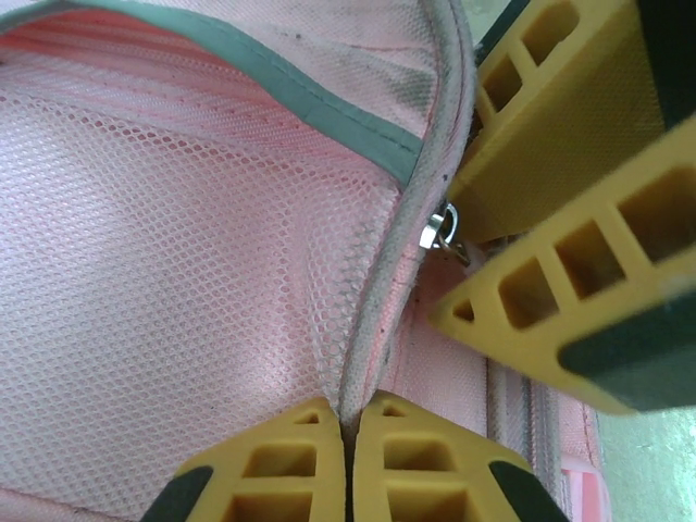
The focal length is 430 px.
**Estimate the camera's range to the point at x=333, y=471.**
~6 centimetres.

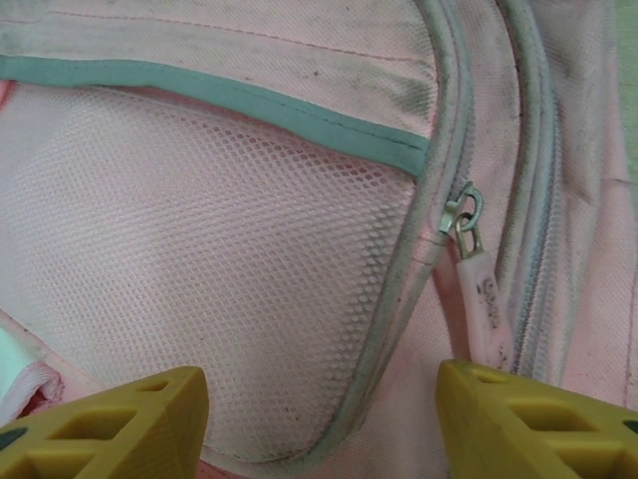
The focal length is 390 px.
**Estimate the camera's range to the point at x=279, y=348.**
~10 centimetres.

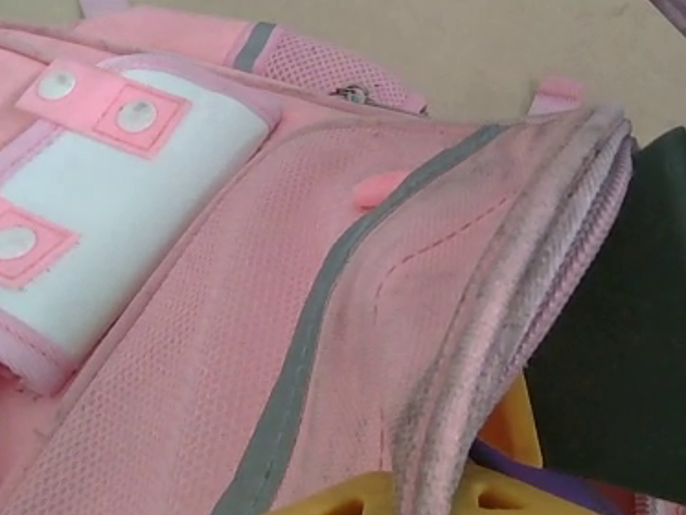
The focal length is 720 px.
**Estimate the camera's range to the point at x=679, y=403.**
~10 centimetres.

